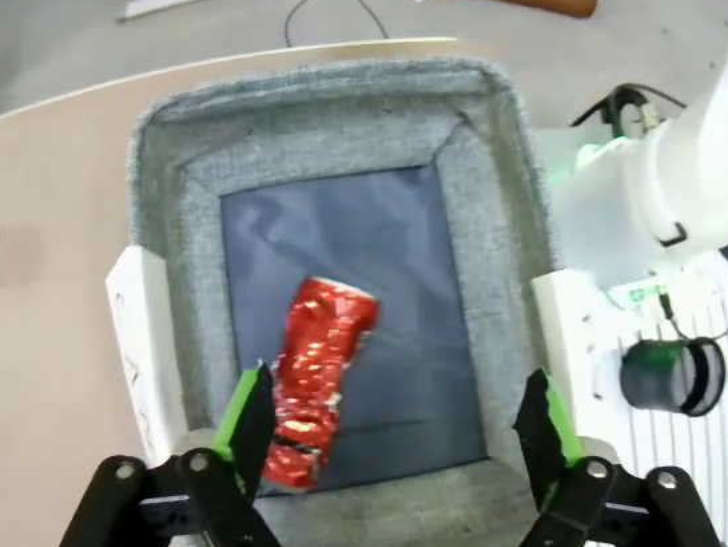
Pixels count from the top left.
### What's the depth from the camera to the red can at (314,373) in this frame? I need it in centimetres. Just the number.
24.5

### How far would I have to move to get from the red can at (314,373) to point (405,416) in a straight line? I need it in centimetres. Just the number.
5.9

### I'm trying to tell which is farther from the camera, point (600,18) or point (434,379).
point (600,18)

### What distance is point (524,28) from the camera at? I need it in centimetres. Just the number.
137.3

